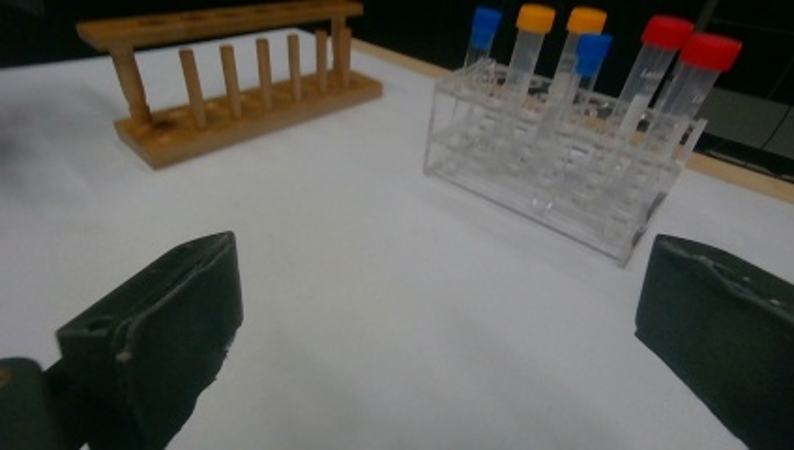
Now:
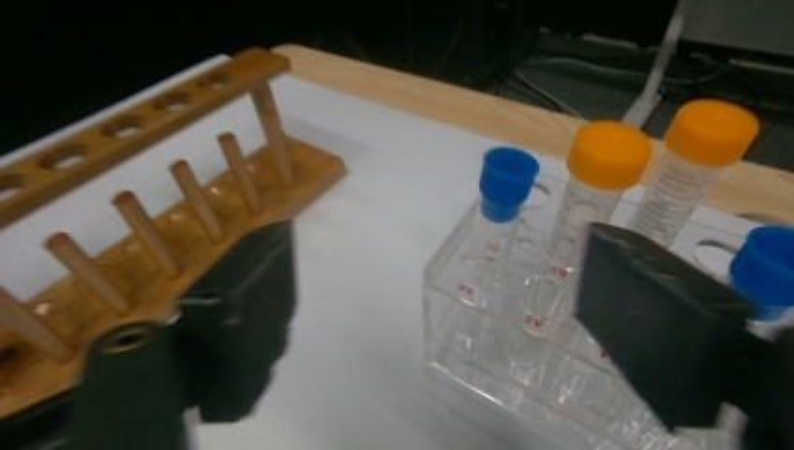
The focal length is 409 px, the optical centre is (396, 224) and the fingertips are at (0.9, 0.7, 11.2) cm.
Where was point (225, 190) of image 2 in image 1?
[309, 83]
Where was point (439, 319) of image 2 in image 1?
[441, 123]
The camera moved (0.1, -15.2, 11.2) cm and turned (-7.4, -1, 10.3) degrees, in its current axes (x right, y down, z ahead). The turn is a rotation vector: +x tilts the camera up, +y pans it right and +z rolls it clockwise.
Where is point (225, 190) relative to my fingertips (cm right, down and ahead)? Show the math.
In image 1: (309, 83)
Lens distortion: small
Without the rotation = (309, 83) rotated by (7.4, 1, -10.3) degrees = (282, 40)
Shift in y = 40 - 190 = -150 px
Pixels from centre = 40 - 224 = -184 px
Depth = (focal length · move down - pixels from centre · move ahead) / shift = (409 · (-15.2) - (-184) · 11.2) / (-150) = (-6216.8 - (-2060.8)) / (-150) = -4156 / (-150) = 27.7 cm
Right of the camera = (x - centre x) · depth / focal length = (225 - 396) · 27.7 / 409 = -11.6 cm
Down from the camera = (y - centre y) · depth / focal length = (190 - 224) · 27.7 / 409 = -2.3 cm
Offset = (right, down, depth) - fingertips = (-11.6, -2.3, 27.7) - (0.9, 0.7, 11.2) = (-12.5, -3.0, 16.5) cm
Would closing now pinch that exact spot? no
